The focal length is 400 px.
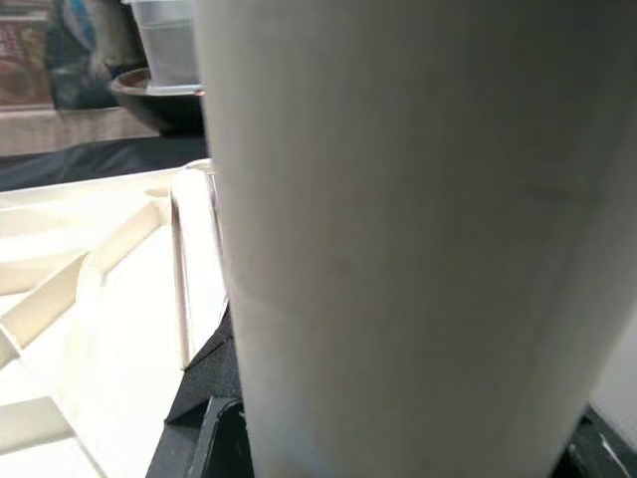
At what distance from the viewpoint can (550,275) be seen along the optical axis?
51mm

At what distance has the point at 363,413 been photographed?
6.0 cm

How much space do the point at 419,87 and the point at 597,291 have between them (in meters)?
0.04

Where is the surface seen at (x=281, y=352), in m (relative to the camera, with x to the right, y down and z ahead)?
(-0.006, 0.018, 0.061)

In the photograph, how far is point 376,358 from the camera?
5.6cm

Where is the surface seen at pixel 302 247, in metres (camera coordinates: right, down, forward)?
(-0.002, 0.002, 0.053)

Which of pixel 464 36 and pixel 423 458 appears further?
pixel 423 458

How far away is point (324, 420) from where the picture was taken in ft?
0.20

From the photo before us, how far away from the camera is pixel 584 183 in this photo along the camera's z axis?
0.153ft

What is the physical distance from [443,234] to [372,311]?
0.01 metres

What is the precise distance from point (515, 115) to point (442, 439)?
4.8 centimetres

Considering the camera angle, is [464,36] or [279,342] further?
[279,342]

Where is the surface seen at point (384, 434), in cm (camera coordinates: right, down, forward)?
(1.0, 3.0, 6.1)

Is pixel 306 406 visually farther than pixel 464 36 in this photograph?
Yes

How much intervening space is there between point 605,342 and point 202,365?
0.07 meters

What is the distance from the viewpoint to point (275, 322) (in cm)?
6.0

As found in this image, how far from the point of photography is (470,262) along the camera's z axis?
50 mm

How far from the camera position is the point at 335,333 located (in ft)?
0.18

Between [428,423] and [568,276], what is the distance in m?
0.03

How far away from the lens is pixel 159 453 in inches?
2.45

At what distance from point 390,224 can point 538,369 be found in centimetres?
3.2
